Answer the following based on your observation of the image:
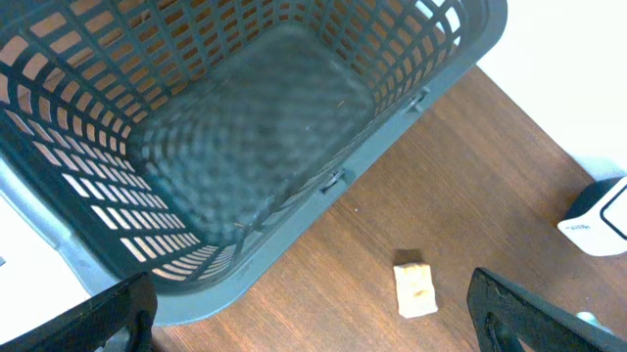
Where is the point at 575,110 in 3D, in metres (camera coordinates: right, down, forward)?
(0.460, -0.117, 0.553)

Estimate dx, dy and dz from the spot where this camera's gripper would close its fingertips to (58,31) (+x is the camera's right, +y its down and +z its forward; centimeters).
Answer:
(-22.6, -16.3, 18.3)

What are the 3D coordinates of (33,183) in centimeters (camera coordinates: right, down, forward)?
(-17.7, 0.4, 19.8)

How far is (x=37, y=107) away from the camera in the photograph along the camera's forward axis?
0.295 metres

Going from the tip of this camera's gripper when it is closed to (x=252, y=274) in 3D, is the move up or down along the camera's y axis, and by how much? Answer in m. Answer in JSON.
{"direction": "down", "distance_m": 0.034}

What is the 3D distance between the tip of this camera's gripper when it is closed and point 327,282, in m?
0.424

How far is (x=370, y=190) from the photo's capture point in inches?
21.31

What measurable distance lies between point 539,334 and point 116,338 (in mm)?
101

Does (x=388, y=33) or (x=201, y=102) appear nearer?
(x=388, y=33)

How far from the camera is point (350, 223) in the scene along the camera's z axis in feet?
1.717

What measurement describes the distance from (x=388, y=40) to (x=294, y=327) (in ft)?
1.421

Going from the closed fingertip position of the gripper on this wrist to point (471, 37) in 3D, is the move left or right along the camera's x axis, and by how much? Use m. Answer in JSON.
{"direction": "right", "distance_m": 0.150}

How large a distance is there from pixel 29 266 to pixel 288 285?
364 mm

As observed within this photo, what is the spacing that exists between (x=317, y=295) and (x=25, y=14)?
0.460 meters

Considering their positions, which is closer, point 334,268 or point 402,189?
point 334,268

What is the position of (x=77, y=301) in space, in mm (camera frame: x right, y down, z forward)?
(-333, 175, 442)

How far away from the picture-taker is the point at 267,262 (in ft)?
0.741

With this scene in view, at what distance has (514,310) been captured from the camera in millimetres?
74

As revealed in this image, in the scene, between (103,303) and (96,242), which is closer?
(103,303)

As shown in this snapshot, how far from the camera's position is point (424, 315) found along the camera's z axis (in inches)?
20.05

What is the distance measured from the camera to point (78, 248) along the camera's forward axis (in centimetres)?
19.3

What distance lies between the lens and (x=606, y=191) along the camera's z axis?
53.6 cm

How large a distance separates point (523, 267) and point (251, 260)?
53.6cm

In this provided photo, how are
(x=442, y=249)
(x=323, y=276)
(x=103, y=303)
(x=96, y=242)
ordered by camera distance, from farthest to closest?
(x=442, y=249)
(x=323, y=276)
(x=96, y=242)
(x=103, y=303)

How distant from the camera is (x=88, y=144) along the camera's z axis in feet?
1.208

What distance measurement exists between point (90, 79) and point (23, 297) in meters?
0.325

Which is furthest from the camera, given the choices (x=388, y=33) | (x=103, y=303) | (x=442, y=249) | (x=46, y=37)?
(x=442, y=249)
